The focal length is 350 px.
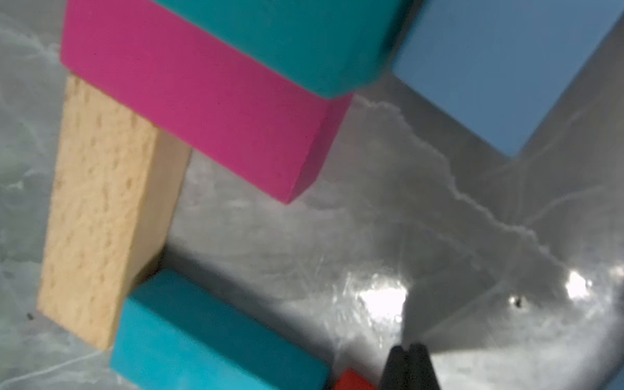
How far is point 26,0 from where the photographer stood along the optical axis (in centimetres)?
10.8

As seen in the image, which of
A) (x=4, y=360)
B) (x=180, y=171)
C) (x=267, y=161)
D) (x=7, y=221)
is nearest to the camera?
(x=267, y=161)

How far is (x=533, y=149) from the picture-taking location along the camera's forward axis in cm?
7.0

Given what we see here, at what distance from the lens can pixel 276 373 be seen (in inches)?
4.23

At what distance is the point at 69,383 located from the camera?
0.162 metres

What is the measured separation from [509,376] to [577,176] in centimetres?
5.6

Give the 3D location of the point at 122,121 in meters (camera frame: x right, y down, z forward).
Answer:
(-0.043, -0.016, 0.092)

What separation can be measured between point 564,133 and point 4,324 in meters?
0.200

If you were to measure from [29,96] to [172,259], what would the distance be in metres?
0.059

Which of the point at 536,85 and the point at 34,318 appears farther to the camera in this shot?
the point at 34,318

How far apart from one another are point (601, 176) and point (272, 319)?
0.320ft

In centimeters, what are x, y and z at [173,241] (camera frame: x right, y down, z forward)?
(-4.0, 1.3, 11.9)

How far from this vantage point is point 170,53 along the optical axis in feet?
0.253

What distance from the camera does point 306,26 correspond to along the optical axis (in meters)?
0.056

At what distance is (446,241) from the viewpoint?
0.281ft

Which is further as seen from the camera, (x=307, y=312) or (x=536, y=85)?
(x=307, y=312)

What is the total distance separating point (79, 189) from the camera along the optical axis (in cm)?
10.4

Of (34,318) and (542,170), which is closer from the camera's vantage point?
(542,170)

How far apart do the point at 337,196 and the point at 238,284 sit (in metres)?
0.043

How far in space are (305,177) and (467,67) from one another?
0.138 ft

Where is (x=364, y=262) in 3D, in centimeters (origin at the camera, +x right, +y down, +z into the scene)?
(1.5, 1.7, 9.7)

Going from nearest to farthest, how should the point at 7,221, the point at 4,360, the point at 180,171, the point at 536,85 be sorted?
the point at 536,85, the point at 180,171, the point at 7,221, the point at 4,360

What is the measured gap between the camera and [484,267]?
84 mm
